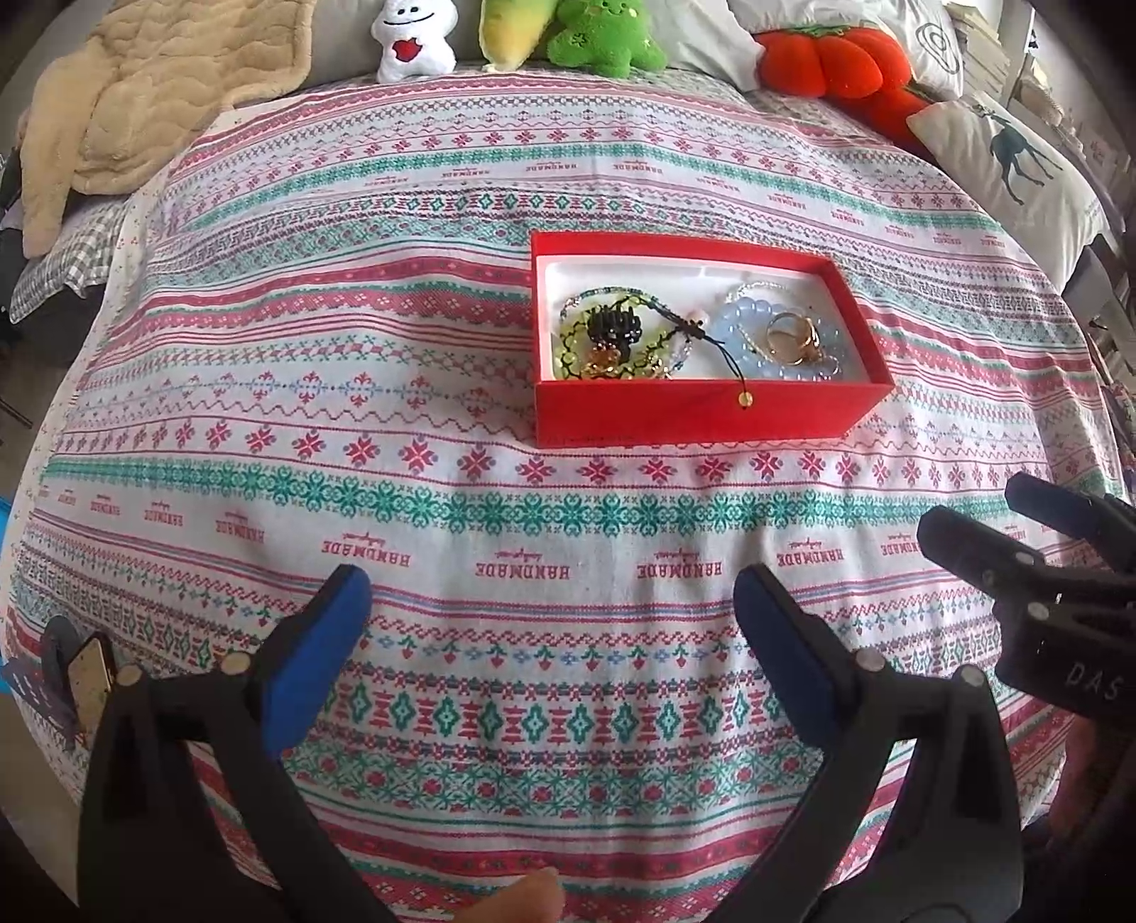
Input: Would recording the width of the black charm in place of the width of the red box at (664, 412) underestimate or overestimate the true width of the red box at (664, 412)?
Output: underestimate
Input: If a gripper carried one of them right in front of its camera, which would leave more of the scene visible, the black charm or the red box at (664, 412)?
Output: the black charm
